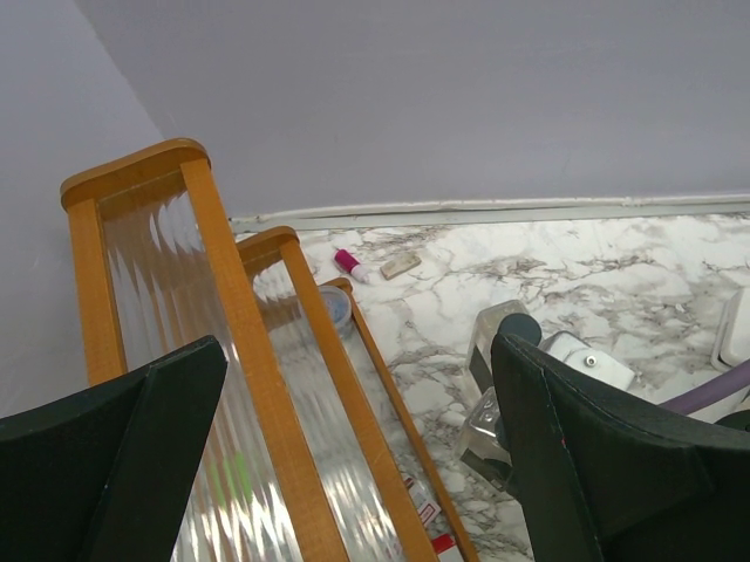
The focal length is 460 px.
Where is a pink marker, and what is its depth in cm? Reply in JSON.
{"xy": [347, 262], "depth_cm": 62.3}
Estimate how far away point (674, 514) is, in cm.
6.0
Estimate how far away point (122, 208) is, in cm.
33.9
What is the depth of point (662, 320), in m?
0.566
